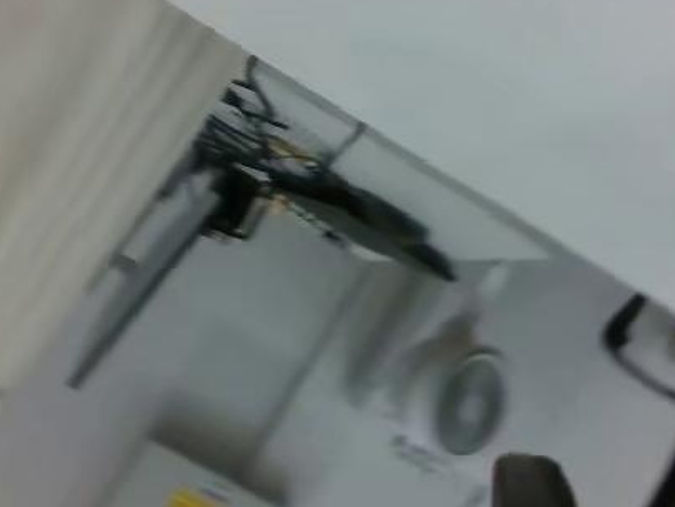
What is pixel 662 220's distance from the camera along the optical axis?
1.680 ft

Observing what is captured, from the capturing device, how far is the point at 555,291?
8.495 ft

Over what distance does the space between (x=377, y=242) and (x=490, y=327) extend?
1025mm

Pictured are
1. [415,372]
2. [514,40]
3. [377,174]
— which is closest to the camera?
[514,40]

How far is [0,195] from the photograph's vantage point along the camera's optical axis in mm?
656

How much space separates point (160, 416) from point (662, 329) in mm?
1336

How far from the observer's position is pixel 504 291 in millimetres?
2589

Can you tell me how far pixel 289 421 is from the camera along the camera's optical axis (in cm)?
279.4

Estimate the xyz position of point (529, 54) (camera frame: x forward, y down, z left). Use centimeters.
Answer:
(39.8, -7.8, -7.5)

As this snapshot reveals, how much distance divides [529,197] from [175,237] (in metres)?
1.032

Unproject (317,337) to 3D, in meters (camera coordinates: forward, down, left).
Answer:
(2.786, 0.232, 0.055)

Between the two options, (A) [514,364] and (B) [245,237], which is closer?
(B) [245,237]

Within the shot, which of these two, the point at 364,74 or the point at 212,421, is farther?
the point at 212,421

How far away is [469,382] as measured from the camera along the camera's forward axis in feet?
7.541

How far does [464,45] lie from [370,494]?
8.218 ft

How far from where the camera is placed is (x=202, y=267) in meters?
2.758

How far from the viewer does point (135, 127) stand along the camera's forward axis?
69.1 cm

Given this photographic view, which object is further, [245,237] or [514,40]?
[245,237]

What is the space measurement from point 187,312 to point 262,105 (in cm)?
159.8

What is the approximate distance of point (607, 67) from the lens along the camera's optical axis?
37.1 centimetres

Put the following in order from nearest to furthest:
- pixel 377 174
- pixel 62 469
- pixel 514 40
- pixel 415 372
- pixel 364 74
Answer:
pixel 514 40 < pixel 364 74 < pixel 377 174 < pixel 415 372 < pixel 62 469

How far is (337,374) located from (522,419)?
51.8 cm

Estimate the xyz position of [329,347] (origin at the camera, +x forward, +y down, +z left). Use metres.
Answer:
(2.789, 0.260, 0.023)
